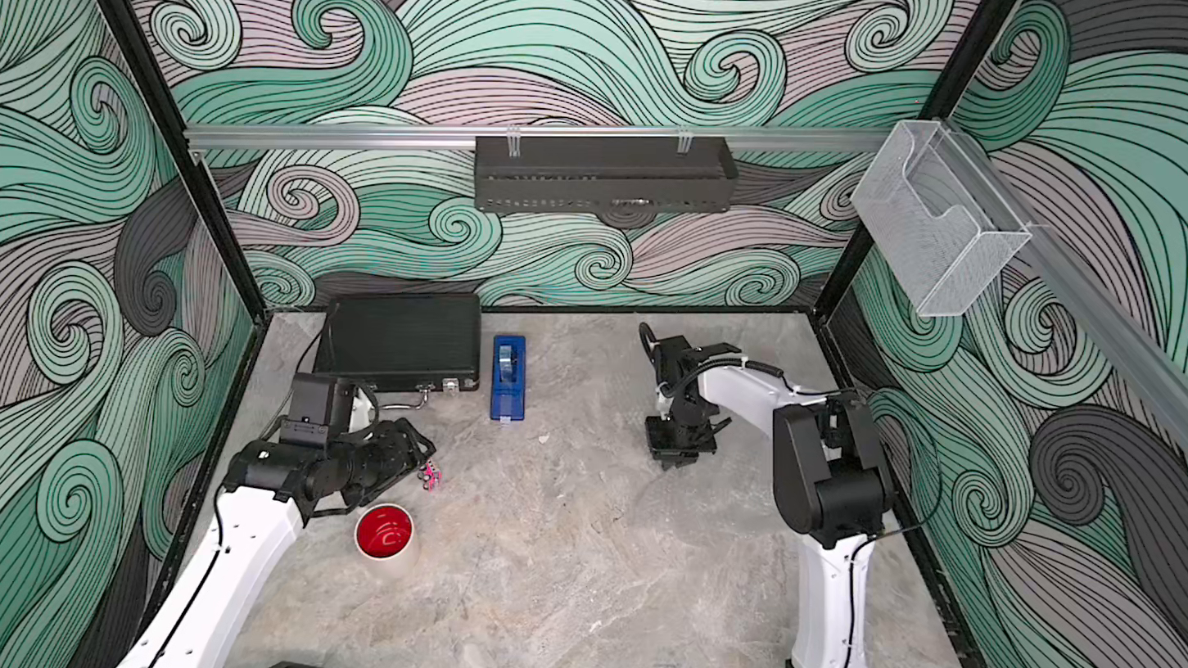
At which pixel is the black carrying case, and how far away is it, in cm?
(359, 347), 110.1 cm
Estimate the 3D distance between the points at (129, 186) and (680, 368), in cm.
83.2
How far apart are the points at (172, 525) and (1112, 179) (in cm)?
136.1
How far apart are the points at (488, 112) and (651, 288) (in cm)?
49.6
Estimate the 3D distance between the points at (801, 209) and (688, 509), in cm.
59.7
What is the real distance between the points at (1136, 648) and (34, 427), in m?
1.277
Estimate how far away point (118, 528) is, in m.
0.850
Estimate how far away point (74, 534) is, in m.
0.768
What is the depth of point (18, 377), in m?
0.680
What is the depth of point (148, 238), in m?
0.919
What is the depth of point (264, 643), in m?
0.821
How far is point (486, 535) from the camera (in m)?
0.922
